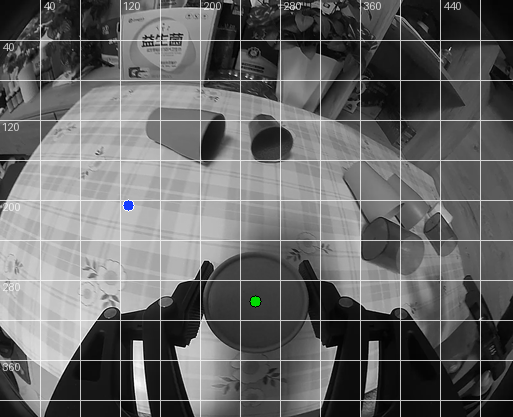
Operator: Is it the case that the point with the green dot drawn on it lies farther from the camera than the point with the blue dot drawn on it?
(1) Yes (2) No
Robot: 2
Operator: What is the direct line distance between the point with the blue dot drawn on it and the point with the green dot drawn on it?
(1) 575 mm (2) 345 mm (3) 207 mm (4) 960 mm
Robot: 3
